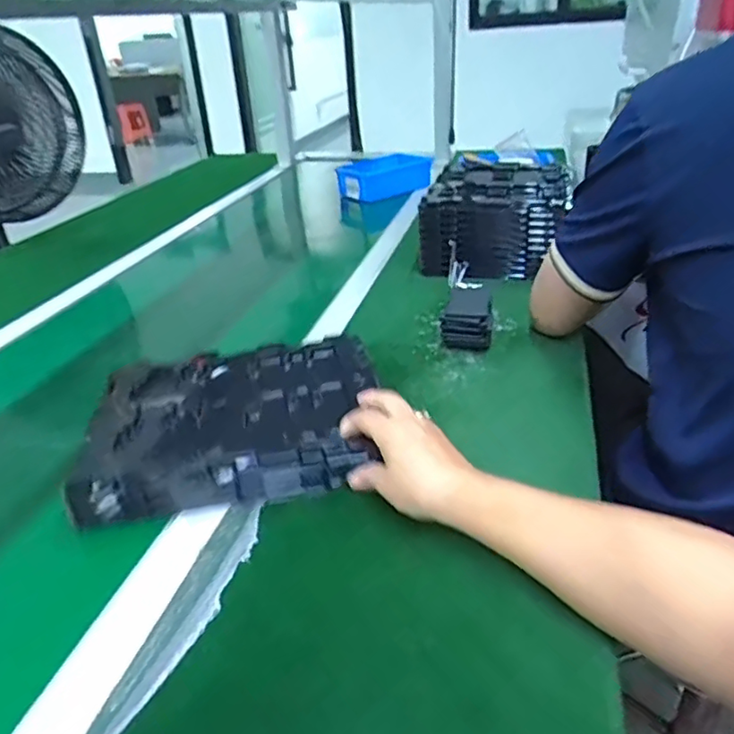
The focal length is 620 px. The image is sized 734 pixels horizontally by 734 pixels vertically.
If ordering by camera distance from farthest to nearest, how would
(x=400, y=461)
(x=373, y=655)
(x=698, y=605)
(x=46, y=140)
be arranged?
(x=46, y=140), (x=400, y=461), (x=373, y=655), (x=698, y=605)

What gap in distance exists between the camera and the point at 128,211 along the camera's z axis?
1.84 m

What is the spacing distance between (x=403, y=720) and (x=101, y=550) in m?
0.30

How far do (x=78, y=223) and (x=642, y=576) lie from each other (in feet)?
6.09

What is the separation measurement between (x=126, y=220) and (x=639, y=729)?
5.783 feet

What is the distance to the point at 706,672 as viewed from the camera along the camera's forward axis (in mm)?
348

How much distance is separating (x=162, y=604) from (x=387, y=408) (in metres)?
0.22

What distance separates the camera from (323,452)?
522 millimetres

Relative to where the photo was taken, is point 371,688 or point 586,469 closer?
point 371,688

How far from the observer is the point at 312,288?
81.18 inches

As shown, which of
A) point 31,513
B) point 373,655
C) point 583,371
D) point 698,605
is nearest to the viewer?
point 698,605

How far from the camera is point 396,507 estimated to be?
0.48 meters

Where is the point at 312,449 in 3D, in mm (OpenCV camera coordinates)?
(-46, 70, 522)

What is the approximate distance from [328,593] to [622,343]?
697mm

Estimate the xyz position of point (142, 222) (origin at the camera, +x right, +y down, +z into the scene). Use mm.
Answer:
(-676, -436, 1864)

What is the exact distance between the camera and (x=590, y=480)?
525mm

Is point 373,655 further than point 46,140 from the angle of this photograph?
No

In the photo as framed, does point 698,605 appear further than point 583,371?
No

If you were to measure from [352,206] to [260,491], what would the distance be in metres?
1.03

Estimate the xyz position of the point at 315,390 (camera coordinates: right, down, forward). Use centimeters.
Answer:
(-5.1, 2.4, 61.6)

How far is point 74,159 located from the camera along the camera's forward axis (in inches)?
51.61

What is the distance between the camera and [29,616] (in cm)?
48.8

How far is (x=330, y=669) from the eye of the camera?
0.39 m
